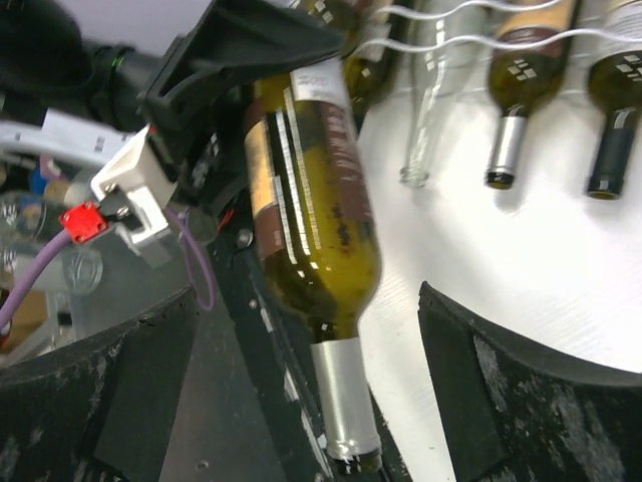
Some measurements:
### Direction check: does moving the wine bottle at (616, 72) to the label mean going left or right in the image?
left

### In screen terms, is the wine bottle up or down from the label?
up

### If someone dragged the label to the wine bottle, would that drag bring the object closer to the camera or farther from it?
farther

